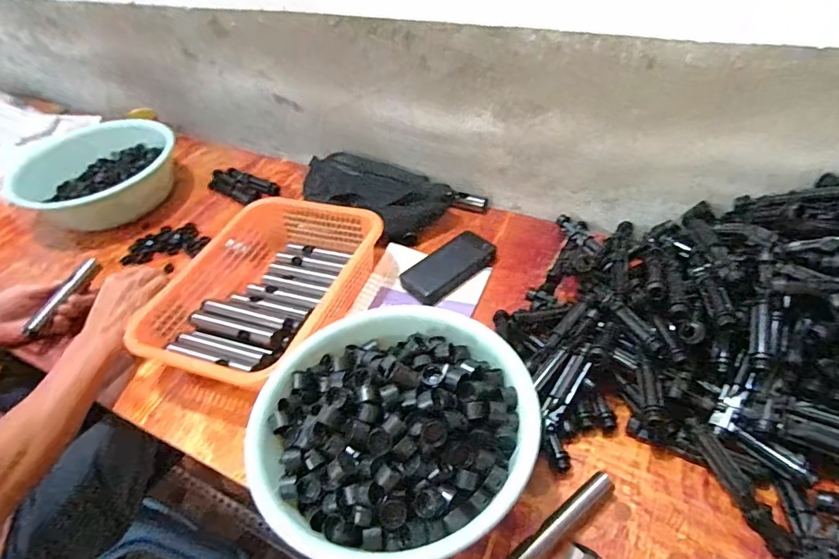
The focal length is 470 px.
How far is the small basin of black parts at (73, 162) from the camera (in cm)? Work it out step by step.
Edge pixels: (4, 198), (176, 140)
Real span ≈ 37.5 cm
Apparent span = √((176 − 4)² + (198 − 140)²) = 182 px
Distance from the camera = focal length × real span ÷ apparent span = 470 × 37.5 ÷ 182 = 96.8 cm
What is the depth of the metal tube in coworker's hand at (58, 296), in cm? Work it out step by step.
Edge pixels: (98, 260), (24, 336)
Real span ≈ 16.8 cm
Apparent span = √((98 − 24)² + (336 − 260)²) = 106 px
Distance from the camera = focal length × real span ÷ apparent span = 470 × 16.8 ÷ 106 = 74.5 cm
